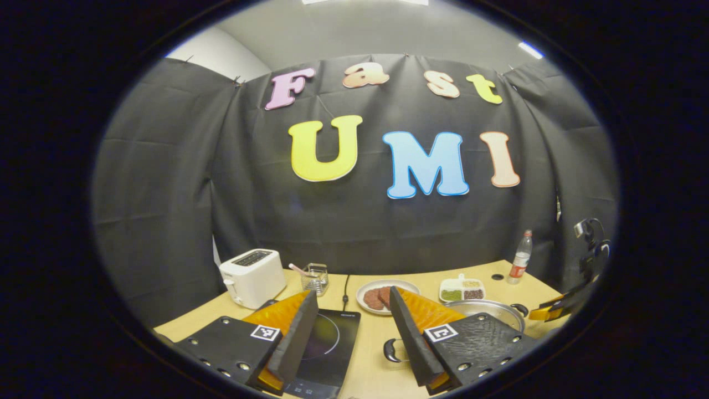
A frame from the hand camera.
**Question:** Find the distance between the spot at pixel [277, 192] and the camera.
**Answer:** 77.8 centimetres

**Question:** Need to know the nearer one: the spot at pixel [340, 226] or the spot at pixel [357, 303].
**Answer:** the spot at pixel [357, 303]

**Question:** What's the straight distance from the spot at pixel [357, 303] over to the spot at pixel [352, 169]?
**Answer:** 59.9 centimetres

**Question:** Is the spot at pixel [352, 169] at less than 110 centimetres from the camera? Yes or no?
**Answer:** yes

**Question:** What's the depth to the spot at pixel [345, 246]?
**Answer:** 75.5 centimetres

